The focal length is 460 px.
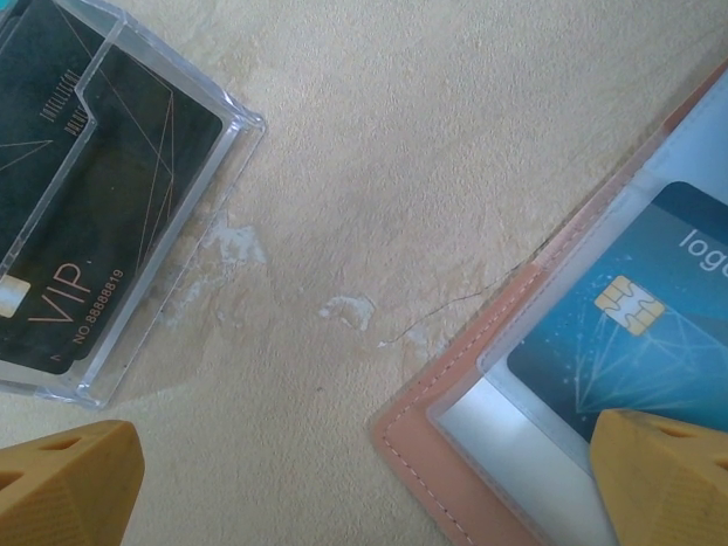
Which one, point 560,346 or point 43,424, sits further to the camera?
point 43,424

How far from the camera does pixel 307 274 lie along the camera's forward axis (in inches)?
5.15

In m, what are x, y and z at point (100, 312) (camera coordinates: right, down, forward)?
(-0.079, 0.012, 0.135)

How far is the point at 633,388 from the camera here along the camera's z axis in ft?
0.30

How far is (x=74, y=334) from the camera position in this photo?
132mm

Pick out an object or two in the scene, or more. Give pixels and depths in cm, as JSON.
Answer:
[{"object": "blue credit card", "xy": [644, 341], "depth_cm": 9.3}]

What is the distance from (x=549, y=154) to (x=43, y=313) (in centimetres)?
14.5

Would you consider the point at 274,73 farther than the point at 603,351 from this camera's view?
Yes

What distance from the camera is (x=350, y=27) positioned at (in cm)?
14.7

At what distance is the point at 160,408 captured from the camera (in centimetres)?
13.5

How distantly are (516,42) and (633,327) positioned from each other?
8.4cm

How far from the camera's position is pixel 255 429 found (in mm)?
124

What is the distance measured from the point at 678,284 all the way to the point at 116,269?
0.474 feet

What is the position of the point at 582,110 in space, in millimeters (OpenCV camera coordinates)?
(57, -42, 118)

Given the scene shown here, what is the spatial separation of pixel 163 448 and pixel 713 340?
0.455 feet

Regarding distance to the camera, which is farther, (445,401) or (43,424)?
(43,424)

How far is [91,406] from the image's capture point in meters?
0.14

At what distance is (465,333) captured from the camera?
0.373 feet
